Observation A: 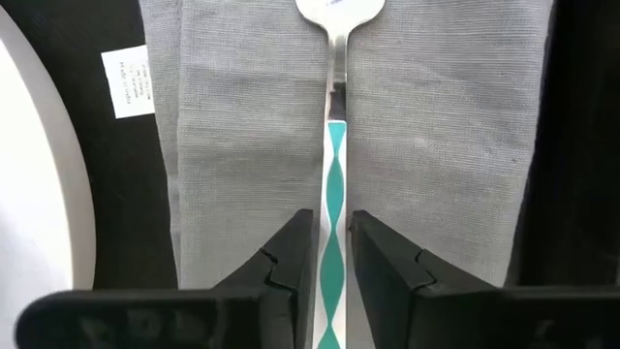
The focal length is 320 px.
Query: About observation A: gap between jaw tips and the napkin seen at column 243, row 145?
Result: 0.044m
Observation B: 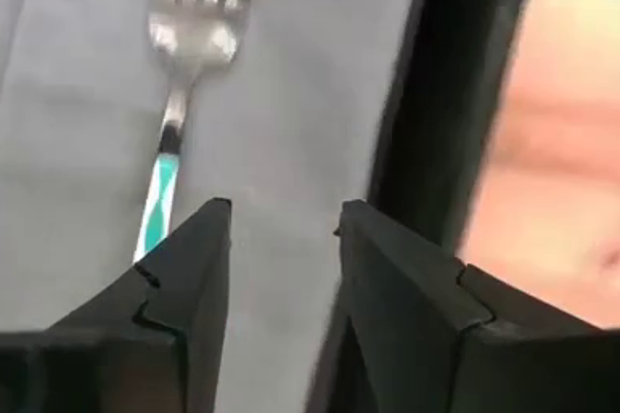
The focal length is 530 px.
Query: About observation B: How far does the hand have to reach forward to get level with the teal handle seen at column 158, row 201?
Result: 0.045m
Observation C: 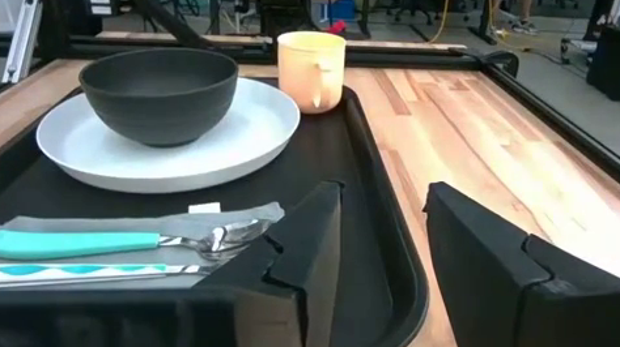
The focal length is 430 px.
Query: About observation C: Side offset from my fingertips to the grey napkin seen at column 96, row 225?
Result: 0.203m to the left
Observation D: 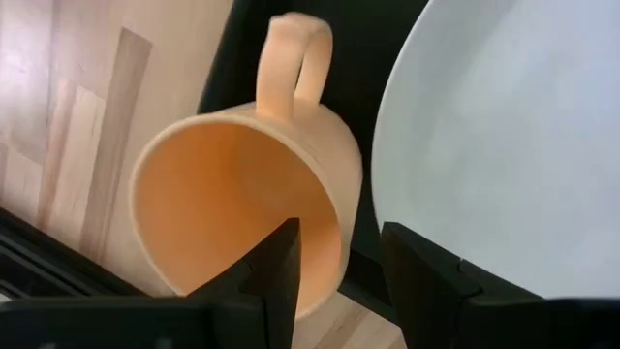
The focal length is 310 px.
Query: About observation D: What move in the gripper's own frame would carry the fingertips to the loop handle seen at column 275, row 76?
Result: 0.024m to the left; 0.051m up; 0.024m forward
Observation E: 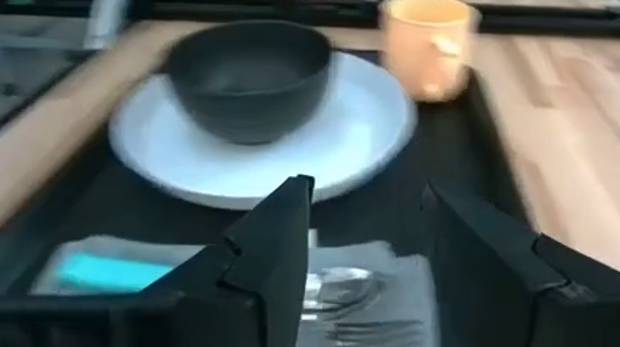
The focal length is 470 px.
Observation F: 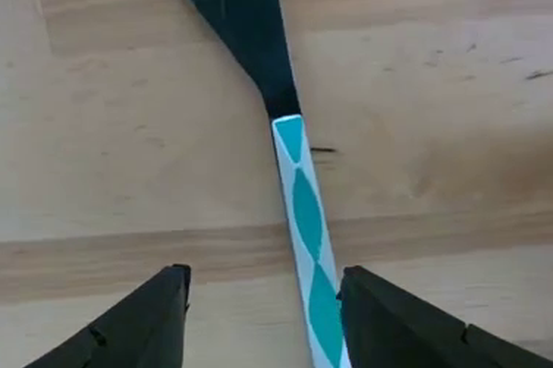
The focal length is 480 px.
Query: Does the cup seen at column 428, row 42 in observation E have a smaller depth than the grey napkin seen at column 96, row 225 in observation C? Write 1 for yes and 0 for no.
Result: 0
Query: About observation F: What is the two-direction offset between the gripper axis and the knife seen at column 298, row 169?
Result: 0.005m to the right; 0.028m up
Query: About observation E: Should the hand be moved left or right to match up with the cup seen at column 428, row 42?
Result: right
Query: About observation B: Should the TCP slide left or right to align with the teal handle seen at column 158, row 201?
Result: left
